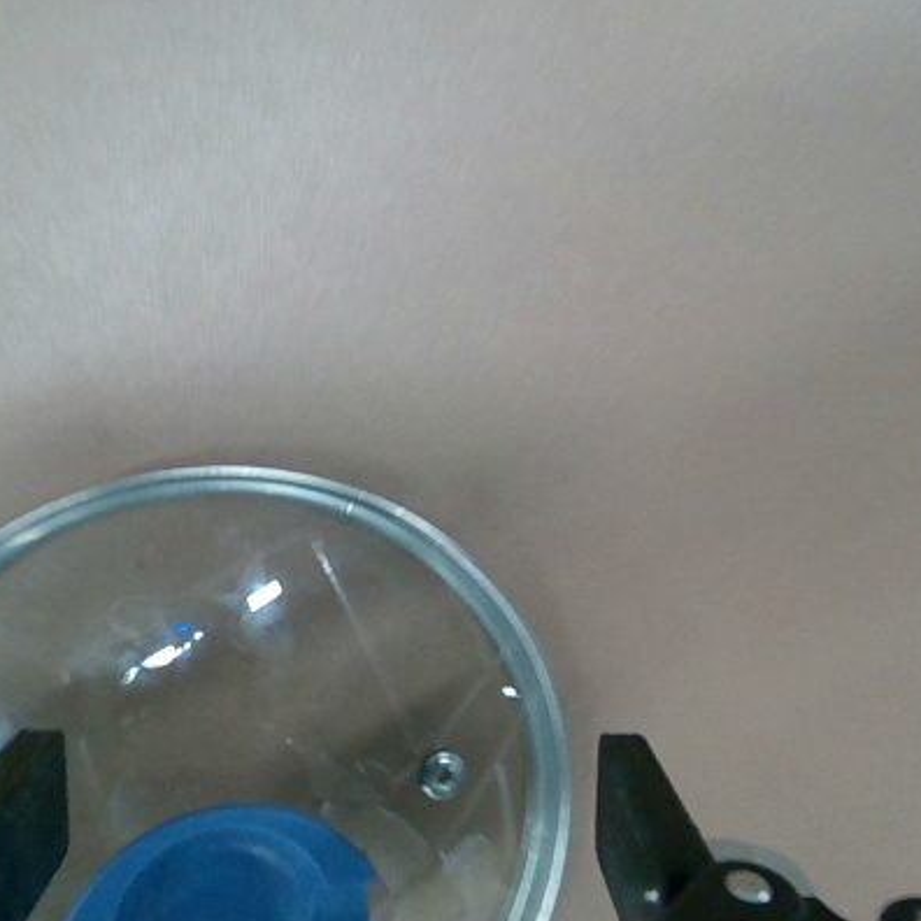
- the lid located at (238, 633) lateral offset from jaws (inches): 1.0 left
